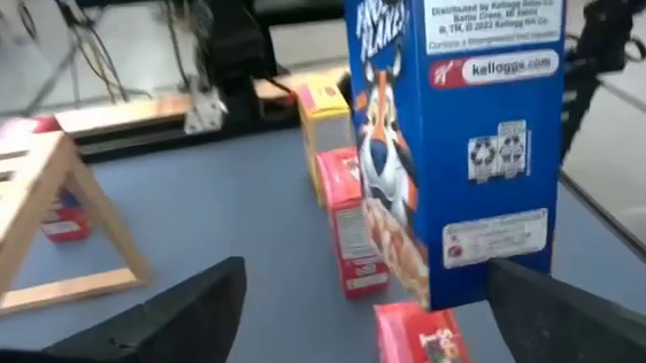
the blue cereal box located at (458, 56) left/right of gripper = right
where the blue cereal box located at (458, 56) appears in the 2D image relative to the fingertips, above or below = above
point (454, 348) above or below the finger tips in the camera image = below
